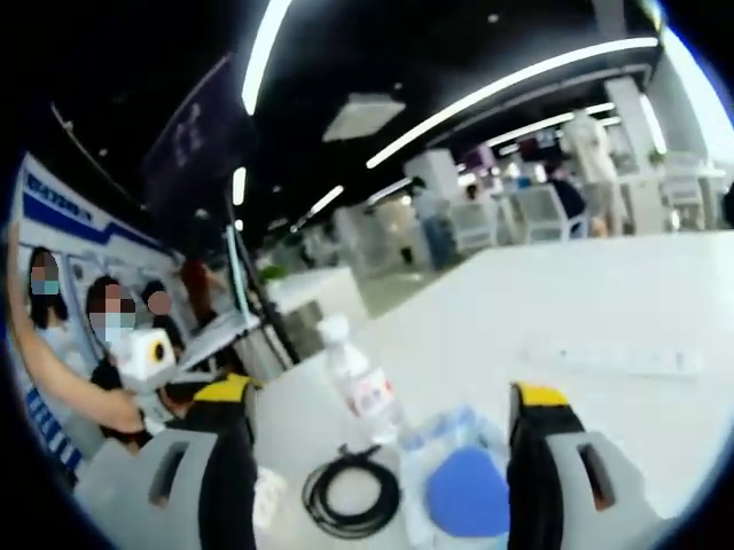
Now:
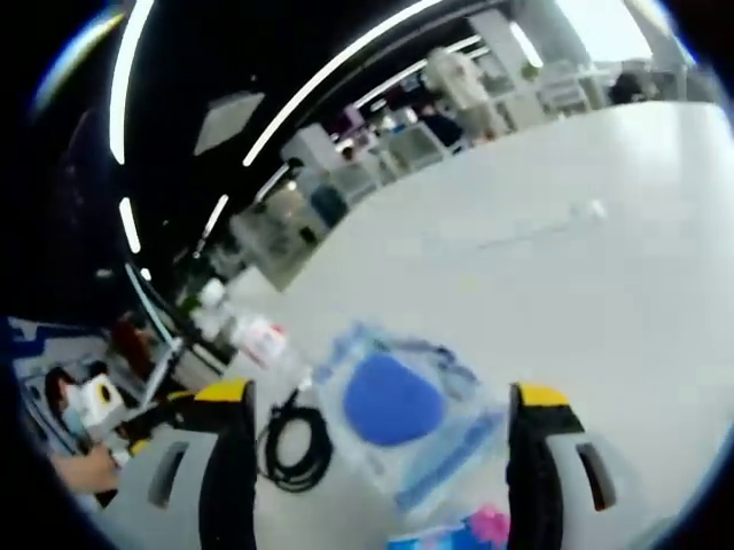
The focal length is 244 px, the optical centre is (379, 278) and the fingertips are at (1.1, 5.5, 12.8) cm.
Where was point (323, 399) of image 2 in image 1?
[405, 468]
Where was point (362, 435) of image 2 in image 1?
[434, 519]
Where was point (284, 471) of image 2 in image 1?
[337, 517]
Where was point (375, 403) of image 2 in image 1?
[458, 495]
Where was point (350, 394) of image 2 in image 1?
[436, 477]
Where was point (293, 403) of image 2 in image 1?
[368, 457]
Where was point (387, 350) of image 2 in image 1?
[486, 446]
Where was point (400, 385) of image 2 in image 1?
[489, 488]
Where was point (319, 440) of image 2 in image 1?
[384, 501]
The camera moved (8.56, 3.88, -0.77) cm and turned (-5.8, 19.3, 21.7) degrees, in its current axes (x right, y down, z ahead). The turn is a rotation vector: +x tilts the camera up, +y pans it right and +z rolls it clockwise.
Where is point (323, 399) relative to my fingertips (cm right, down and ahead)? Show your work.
Match in image 1: (405, 468)
Lens distortion: too large to triangulate
Depth ~ 24.6 cm
Right of the camera ~ -6.2 cm
Down from the camera ~ 13.6 cm
Offset = (right, down, depth) - fingertips = (-6.2, 13.6, 24.6) - (1.1, 5.5, 12.8) = (-7.3, 8.1, 11.8) cm
Between the fingers? no
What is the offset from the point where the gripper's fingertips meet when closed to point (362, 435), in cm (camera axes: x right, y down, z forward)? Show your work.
Match in image 1: (434, 519)
Lens distortion: too large to triangulate
Depth ~ 17.9 cm
Right of the camera ~ -1.4 cm
Down from the camera ~ 13.6 cm
Offset = (right, down, depth) - fingertips = (-1.4, 13.6, 17.9) - (1.1, 5.5, 12.8) = (-2.5, 8.1, 5.1) cm
Between the fingers? no
